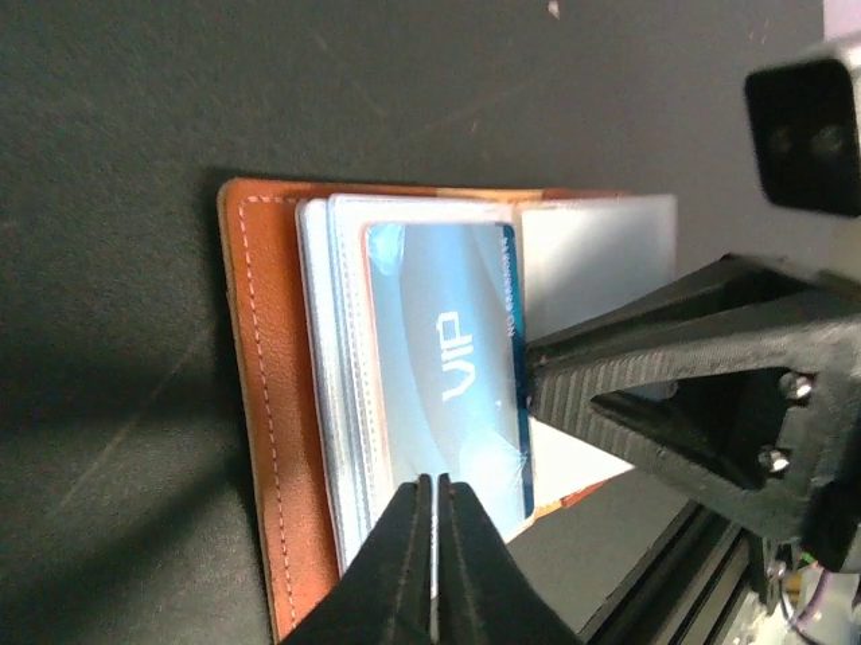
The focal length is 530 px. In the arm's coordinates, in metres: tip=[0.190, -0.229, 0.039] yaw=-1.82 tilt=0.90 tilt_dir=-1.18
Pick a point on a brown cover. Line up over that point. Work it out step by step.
Brown cover: at (256, 207)
Going straight down, the gripper lands at: (358, 484)
Error right in the image ~ -0.022 m
Error up in the image ~ 0.055 m
Image right, in the arm's axes = (cos(yaw), sin(yaw)) = (cos(-1.82), sin(-1.82)) = (-0.247, -0.969)
Image up, in the arm's axes = (-sin(yaw), cos(yaw)) = (0.969, -0.247)
Move = error right * image right + error up * image up = -0.022 * (-0.247, -0.969) + 0.055 * (0.969, -0.247) = (0.059, 0.008) m
Goal = tip + move = (0.190, -0.229) + (0.059, 0.008) = (0.249, -0.221) m
Length of the move = sqrt(0.059**2 + 0.008**2) = 0.060 m
Lined up before moving (within 0.02 m)? 0.060 >= 0.02, so no
